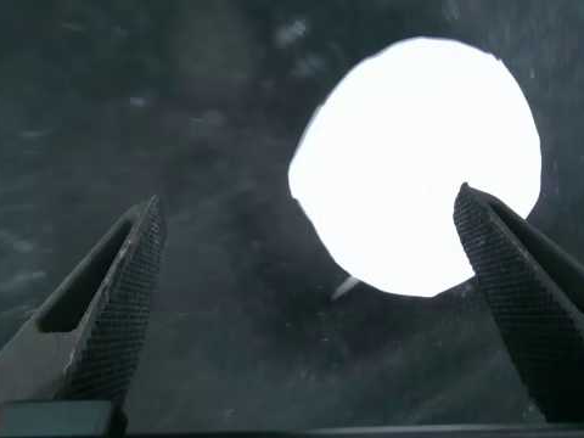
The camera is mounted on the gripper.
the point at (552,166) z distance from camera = 8.3 in
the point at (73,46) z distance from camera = 6.3 in
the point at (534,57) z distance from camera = 7.7 in
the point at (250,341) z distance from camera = 7.8 in
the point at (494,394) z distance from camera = 9.2 in
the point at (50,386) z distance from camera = 2.5 in
